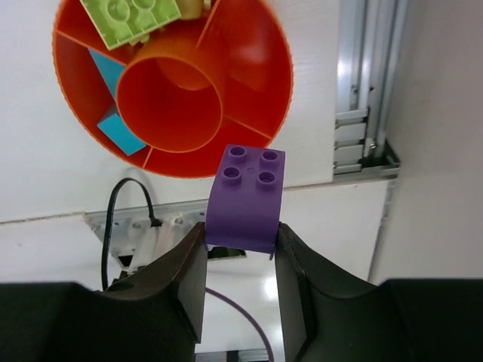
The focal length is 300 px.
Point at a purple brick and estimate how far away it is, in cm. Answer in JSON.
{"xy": [245, 196], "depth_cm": 13.7}
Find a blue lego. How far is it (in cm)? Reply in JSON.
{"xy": [115, 128], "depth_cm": 21.1}
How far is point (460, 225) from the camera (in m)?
0.252
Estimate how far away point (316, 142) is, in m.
0.329
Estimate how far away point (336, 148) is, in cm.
35.5
